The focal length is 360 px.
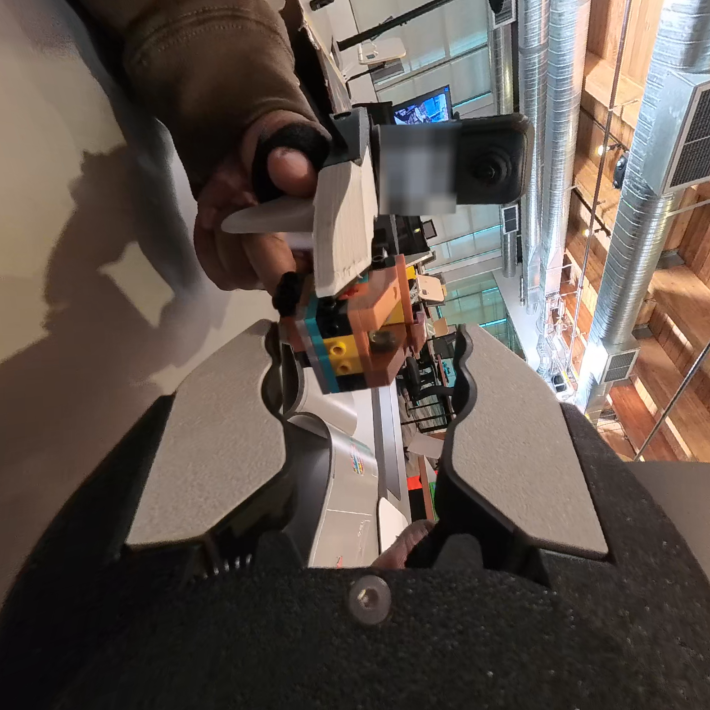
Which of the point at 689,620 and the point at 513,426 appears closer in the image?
the point at 689,620

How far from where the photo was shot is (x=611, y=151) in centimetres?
393.9

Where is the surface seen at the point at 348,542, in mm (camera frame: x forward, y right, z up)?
(310, -5, -158)

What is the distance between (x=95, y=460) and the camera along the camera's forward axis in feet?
0.489

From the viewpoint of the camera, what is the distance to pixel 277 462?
75 mm

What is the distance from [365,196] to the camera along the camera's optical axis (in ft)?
0.438

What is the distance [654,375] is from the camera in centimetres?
411.9

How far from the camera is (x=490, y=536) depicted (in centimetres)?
6.6

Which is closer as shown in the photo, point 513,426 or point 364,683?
point 364,683

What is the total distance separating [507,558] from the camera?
0.065m

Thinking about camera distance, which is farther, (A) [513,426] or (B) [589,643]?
(A) [513,426]

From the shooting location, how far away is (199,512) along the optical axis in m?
0.066

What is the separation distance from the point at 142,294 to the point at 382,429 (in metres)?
0.462

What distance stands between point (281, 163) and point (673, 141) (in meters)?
3.109

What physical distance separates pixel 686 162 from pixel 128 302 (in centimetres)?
328.3

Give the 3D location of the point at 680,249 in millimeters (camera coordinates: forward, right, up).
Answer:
(3578, 3363, 1085)

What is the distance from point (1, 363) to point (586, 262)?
18.723ft

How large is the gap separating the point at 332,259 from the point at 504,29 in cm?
643.7

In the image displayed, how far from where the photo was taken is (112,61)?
0.209 metres

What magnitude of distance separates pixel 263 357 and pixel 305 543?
225mm

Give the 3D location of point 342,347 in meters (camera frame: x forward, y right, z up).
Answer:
(0.119, -0.004, 0.002)
